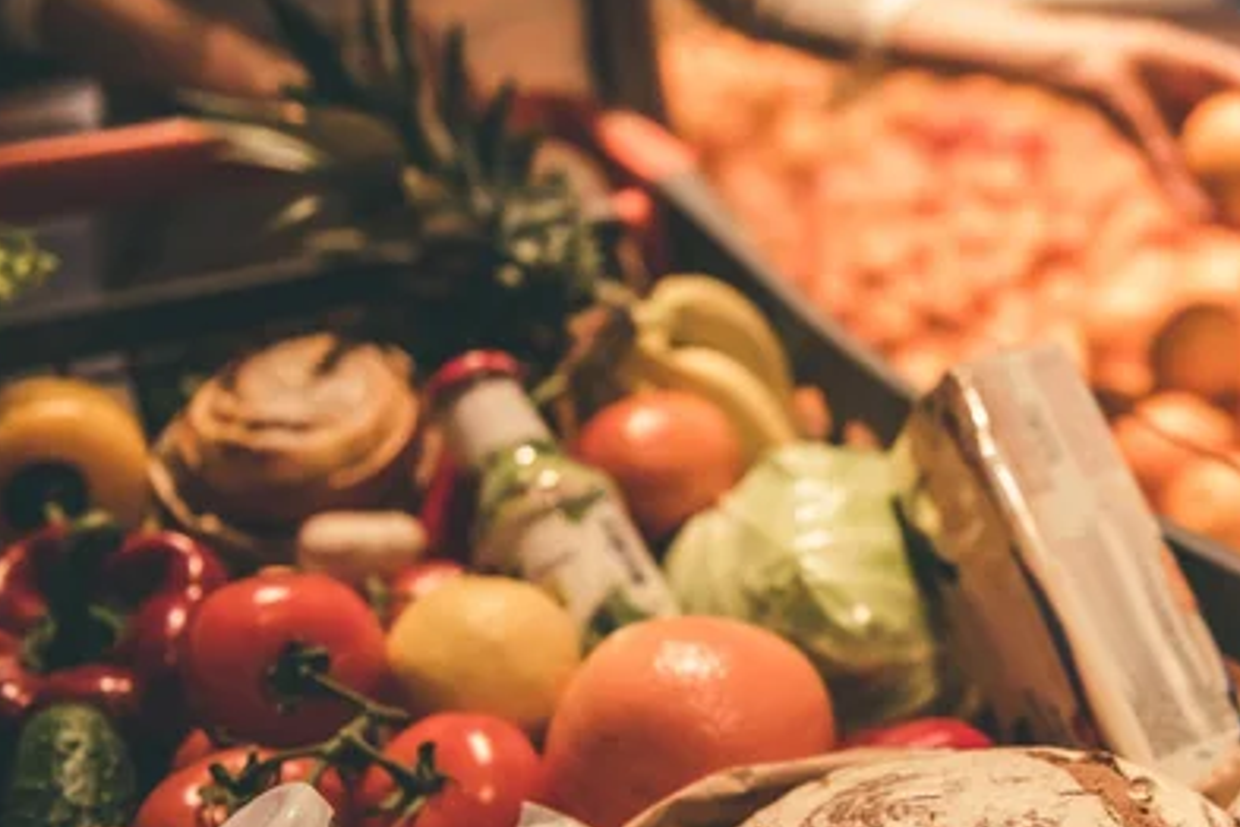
How far away does the green leafy vegetable near (x=821, y=576) sit from the point where this was shot? I need it in inches. A rough figure will do.
Answer: 32 inches
I want to know how far the baked pastry near (x=291, y=443) is from the yellow lemon near (x=484, y=651). I need it in inches. A rough figure will do.
Answer: 6 inches
Determine whether the surface at (x=332, y=446) or the orange fruit near (x=679, y=714) is closer to the camera.
Answer: the orange fruit near (x=679, y=714)
Along the viewing direction, how far away is the baked pastry near (x=291, y=443)? I need it in inches. A rough figure will do.
Answer: 34 inches
Guess how far the yellow lemon near (x=484, y=651) is from the lens. I need it in inches. A rough figure will do.
Answer: 30 inches
Find the depth of the paper wrapper near (x=1058, y=569). I need it in inches. A rough figure will do.
Answer: 29 inches
